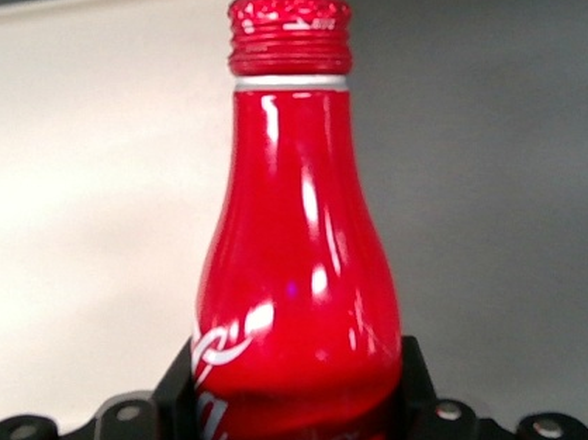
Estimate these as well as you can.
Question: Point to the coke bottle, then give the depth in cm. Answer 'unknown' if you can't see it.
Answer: (296, 276), 12 cm

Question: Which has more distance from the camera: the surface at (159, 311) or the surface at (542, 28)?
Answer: the surface at (159, 311)

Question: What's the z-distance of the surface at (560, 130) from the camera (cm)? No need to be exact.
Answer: around 30 cm

